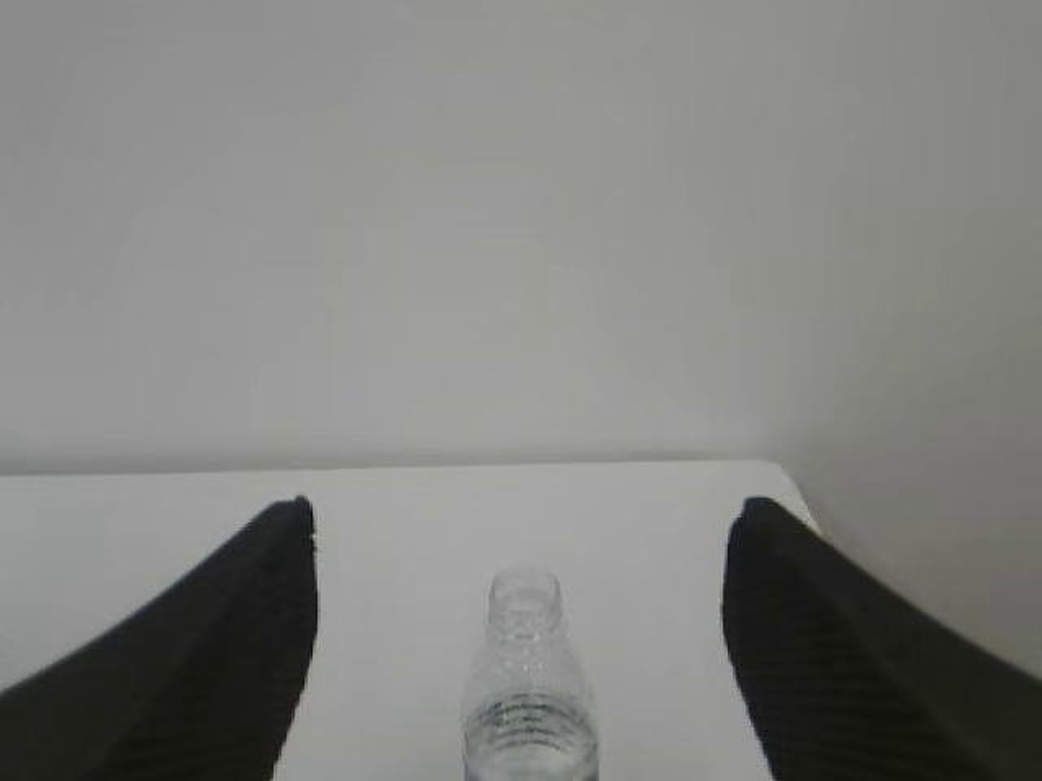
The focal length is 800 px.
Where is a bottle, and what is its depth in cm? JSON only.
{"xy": [529, 731], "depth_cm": 33.0}
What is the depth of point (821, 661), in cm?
8.9
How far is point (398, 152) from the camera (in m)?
0.584
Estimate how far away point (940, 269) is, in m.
0.623
